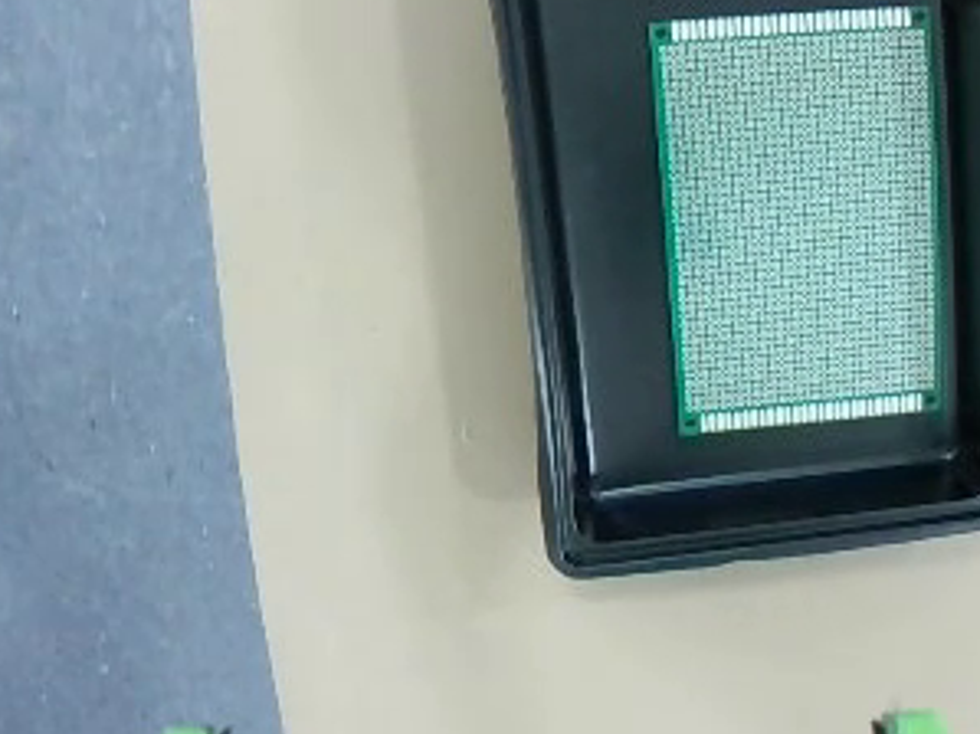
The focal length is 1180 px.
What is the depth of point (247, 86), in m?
0.319
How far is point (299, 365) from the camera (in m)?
0.343
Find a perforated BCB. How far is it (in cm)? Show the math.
Location: (801, 221)
Opposite edges: (788, 15), (819, 420)
Apparent size = √((819 − 788)² + (420 − 15)²) = 406 px
True size ≈ 11.8 cm
Depth = focal length × true size ÷ apparent size = 1180 × 11.8 ÷ 406 = 34.3 cm
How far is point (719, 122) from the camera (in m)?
0.321
